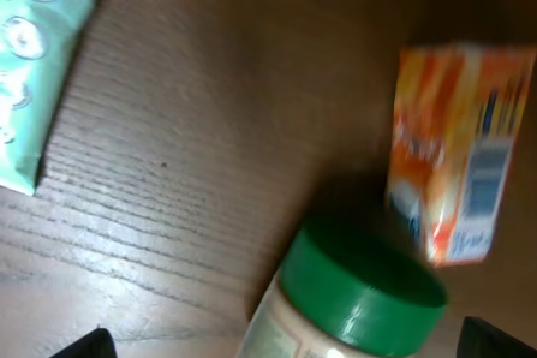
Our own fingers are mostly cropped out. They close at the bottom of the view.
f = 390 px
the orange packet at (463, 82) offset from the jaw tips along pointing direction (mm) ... 54
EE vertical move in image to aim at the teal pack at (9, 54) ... up
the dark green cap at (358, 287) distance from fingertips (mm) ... 49
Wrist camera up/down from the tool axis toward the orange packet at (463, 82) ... up
